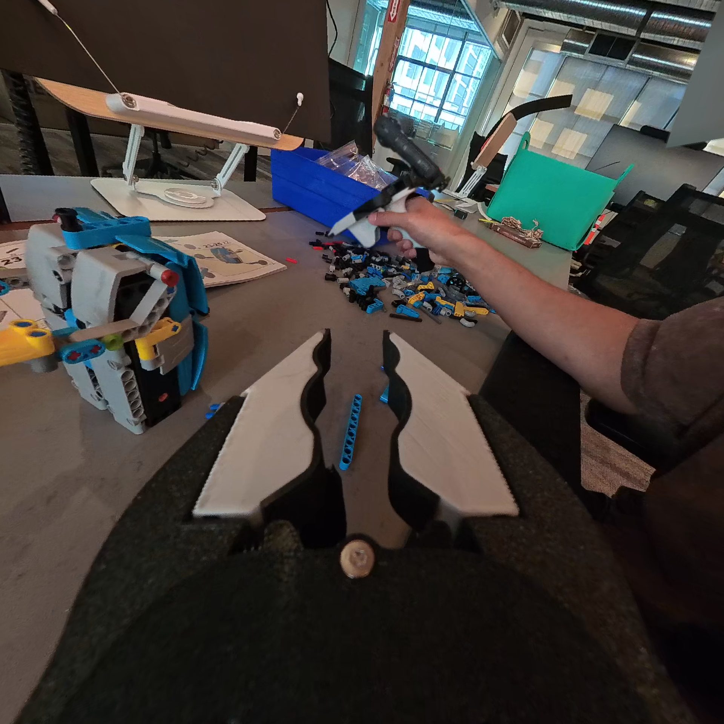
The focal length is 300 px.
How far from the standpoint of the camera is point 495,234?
1.101 metres

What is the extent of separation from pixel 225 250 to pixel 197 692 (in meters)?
0.460

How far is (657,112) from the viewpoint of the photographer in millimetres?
4794

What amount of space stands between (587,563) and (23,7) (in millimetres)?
545

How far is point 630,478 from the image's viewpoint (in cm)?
130.2

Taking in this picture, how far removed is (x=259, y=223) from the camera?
0.536 m

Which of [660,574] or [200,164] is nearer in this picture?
[660,574]

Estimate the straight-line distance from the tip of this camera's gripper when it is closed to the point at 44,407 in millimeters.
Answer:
212

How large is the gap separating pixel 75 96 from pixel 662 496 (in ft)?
2.262

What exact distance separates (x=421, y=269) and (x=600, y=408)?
0.322 m

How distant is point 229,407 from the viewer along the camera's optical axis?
8.9 centimetres

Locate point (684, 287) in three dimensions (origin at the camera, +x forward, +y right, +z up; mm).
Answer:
(1066, 1132, 260)

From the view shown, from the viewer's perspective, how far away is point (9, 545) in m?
0.142

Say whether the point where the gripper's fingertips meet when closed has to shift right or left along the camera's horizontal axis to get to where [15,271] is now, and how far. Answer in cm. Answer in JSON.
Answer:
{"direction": "left", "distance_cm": 17.3}

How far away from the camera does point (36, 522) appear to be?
0.151 m

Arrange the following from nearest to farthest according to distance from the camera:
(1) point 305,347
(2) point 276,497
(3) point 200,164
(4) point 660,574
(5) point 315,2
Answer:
(2) point 276,497
(1) point 305,347
(4) point 660,574
(5) point 315,2
(3) point 200,164

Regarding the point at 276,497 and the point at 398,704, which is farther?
the point at 276,497

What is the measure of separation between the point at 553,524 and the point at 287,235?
1.836ft

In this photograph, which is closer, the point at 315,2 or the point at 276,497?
the point at 276,497

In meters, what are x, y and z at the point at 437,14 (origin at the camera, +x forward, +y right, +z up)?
(4.740, 1.174, 5.428)

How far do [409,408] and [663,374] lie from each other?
0.381 meters

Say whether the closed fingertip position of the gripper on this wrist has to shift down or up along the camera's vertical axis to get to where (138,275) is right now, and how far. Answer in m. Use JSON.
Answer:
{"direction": "up", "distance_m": 0.028}

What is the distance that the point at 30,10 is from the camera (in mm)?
278

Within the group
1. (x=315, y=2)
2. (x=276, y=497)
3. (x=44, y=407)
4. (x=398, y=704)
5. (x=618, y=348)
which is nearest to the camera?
(x=398, y=704)

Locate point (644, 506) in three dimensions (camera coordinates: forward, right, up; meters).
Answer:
(0.282, 0.262, -0.134)

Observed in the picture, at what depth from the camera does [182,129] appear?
0.386 metres

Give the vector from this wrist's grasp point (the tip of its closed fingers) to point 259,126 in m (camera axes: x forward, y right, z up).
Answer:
(0.283, -0.147, 0.324)
